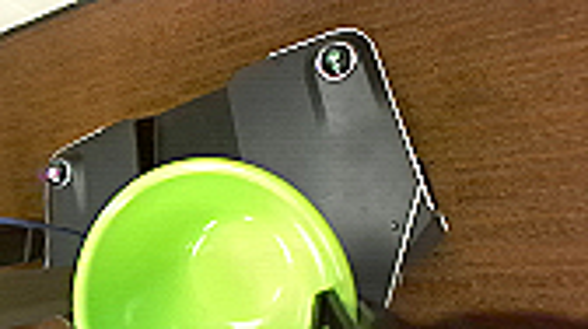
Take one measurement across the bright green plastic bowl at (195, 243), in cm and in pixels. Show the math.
Physical size ~ 12.3 cm
Edges: (85, 243), (337, 243)
Size in the image = 337 - 85 = 252 px
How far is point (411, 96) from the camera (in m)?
0.606
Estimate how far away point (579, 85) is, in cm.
53.4
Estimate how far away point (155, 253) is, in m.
0.174
